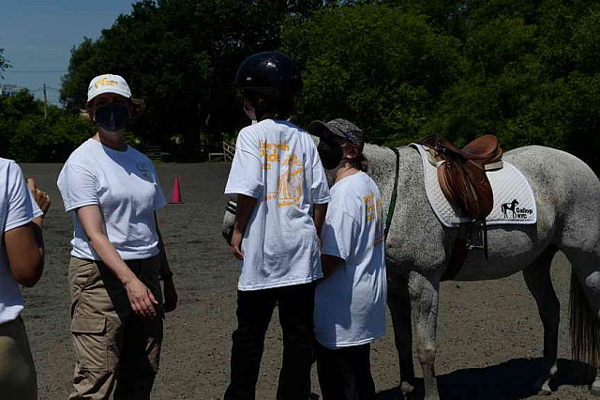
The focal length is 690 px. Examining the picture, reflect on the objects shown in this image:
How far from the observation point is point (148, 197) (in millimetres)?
3160

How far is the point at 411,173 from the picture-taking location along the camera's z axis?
438cm

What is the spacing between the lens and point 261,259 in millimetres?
2967

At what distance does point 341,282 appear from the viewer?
130 inches

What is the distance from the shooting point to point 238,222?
117 inches

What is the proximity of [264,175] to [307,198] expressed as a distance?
0.77 feet

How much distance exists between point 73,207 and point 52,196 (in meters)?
16.9

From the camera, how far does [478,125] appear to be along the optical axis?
709 inches

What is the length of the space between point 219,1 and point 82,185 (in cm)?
4142

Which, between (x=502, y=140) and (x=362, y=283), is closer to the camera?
(x=362, y=283)

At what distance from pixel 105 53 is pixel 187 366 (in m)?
41.4

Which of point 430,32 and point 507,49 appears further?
point 430,32

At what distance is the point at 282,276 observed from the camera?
2.98 metres

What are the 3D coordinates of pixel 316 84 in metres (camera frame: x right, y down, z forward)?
(0.58, -4.03, 24.22)

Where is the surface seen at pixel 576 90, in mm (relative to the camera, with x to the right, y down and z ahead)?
(6550, -2591, 16359)

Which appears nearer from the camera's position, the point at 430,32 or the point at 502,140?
the point at 502,140

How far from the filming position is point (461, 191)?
4.36 metres

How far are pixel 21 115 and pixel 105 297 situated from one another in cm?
4820

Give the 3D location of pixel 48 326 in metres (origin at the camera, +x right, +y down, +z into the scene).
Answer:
(-2.44, 1.22, 6.68)

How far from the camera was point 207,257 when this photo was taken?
34.3 feet

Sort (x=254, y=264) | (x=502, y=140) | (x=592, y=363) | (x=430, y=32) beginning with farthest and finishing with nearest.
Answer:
1. (x=430, y=32)
2. (x=502, y=140)
3. (x=592, y=363)
4. (x=254, y=264)

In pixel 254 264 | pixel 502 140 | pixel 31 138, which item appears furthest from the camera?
pixel 31 138

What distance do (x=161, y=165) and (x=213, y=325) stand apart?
31.8 metres
